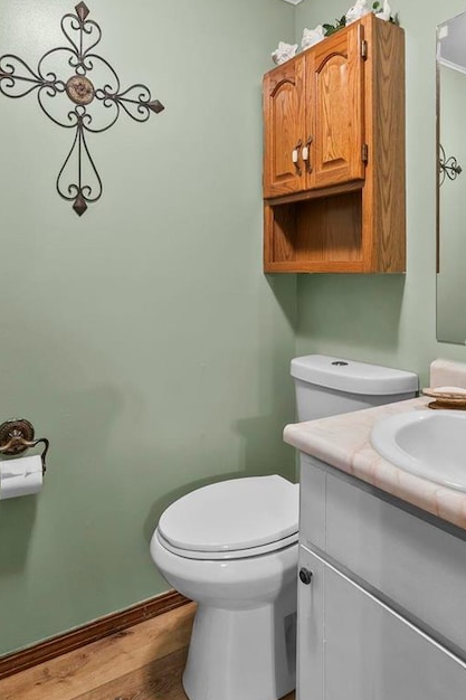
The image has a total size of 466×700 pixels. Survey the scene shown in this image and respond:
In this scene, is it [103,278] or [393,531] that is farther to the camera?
[103,278]

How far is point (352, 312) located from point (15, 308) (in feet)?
3.98

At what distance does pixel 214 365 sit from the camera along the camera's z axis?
203 cm

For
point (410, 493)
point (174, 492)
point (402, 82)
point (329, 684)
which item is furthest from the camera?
point (174, 492)

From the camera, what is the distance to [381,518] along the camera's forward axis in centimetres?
102

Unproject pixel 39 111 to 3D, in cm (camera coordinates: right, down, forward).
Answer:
(-63, -78, 156)

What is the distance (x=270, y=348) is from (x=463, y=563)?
137 cm

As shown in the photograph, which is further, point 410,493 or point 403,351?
point 403,351

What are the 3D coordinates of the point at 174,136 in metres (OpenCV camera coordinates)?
(-0.22, -0.81, 1.82)

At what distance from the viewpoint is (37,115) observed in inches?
61.5

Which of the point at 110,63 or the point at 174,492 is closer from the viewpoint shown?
the point at 110,63

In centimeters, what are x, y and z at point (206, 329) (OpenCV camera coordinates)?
(-11, -9, 199)

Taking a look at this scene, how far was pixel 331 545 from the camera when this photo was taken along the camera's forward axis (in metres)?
1.17

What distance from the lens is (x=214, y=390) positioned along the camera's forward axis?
6.70 ft

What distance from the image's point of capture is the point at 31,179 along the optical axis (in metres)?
1.58

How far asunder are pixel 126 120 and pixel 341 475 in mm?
1379

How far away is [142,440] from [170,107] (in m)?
1.24

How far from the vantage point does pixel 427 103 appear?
1.54 meters

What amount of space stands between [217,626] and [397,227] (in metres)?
1.34

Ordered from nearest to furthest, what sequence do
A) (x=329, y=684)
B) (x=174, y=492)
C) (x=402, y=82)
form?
1. (x=329, y=684)
2. (x=402, y=82)
3. (x=174, y=492)

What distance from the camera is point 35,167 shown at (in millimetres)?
1579

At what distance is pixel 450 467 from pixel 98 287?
1.22 m

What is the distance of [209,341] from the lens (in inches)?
78.8
